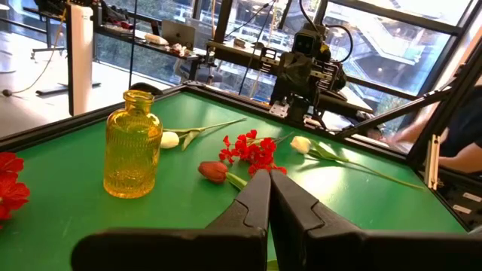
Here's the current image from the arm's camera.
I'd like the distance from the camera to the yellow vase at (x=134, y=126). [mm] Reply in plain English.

In this image, the depth of the yellow vase at (x=134, y=126) is roughly 281 millimetres.

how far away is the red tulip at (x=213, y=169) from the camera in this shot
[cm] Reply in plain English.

In this image, the depth of the red tulip at (x=213, y=169) is roughly 37.9 centimetres.

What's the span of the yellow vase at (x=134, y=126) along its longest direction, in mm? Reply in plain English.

The physical length of the yellow vase at (x=134, y=126) comes to roughly 134 millimetres.

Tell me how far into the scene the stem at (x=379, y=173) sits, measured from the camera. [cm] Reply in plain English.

The range from the camera to the stem at (x=379, y=173) is 61.0 centimetres.

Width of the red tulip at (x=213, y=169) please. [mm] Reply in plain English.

Width-wise, the red tulip at (x=213, y=169) comes in at 32 millimetres.

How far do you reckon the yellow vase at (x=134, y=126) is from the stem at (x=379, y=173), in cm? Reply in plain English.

The distance of the yellow vase at (x=134, y=126) from the stem at (x=379, y=173) is about 58.1 centimetres.

